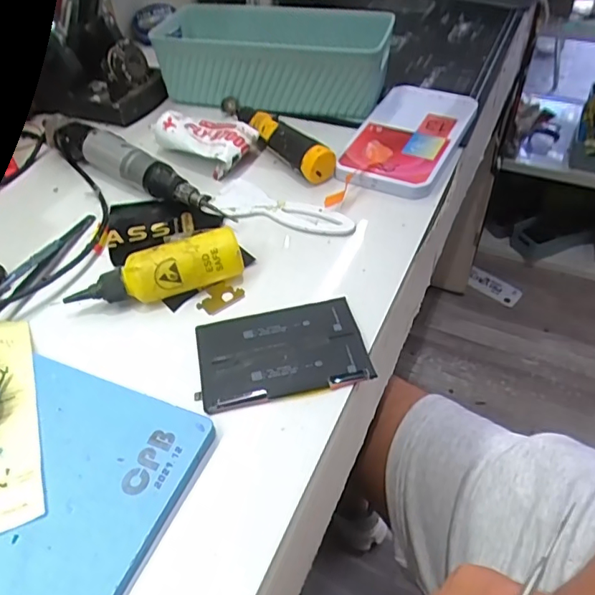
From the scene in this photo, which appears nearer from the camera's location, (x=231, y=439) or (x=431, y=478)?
(x=231, y=439)

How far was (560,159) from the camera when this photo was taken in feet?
4.790

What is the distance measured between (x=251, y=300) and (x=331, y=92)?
283 millimetres

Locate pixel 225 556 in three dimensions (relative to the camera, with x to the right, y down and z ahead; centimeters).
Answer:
(-3.5, 12.7, 25.5)

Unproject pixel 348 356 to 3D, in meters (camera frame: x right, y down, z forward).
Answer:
(0.032, 0.037, 0.325)

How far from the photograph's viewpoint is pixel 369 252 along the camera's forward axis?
406 millimetres

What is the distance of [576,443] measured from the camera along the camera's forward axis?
0.475 m

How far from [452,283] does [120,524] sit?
1308mm

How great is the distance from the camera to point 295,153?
1.536 feet

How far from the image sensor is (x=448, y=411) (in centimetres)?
52.4

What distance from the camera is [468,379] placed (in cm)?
124.1

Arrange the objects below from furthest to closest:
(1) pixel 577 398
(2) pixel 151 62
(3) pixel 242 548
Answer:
(1) pixel 577 398
(2) pixel 151 62
(3) pixel 242 548

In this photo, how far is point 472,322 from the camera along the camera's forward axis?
1376mm

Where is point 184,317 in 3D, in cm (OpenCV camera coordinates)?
(-7.9, 1.4, 36.4)

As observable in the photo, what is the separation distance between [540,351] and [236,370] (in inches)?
45.36

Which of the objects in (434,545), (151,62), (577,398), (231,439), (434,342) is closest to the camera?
(231,439)

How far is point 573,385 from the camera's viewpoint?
1197mm

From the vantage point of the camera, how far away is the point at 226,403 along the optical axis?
12.14 inches

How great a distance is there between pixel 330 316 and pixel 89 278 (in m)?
0.192

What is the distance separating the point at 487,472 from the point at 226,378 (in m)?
0.273

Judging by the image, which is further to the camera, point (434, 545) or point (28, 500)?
point (434, 545)

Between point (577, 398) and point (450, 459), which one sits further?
point (577, 398)
